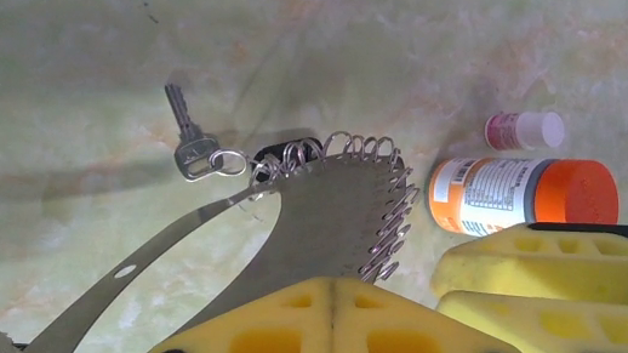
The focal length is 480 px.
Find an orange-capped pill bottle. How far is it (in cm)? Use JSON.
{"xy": [477, 197], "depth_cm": 29.5}
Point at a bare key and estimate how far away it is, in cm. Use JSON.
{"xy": [197, 148], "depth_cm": 25.6}
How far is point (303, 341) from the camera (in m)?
0.068
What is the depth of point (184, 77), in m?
0.255
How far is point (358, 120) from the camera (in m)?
0.312
